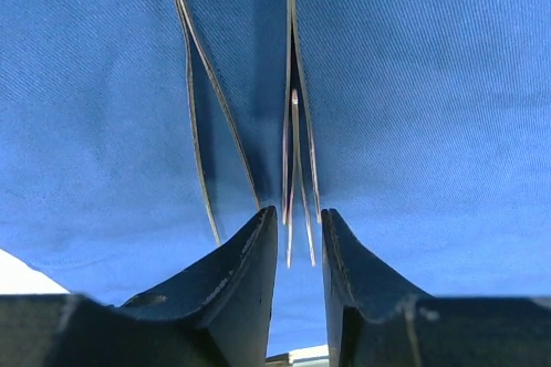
The lateral offset of the cloth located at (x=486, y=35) from the gripper fingertips is 4.7 centimeters to the right.
The fingertips would draw even with the cloth after a forward move of 1.2 centimeters.
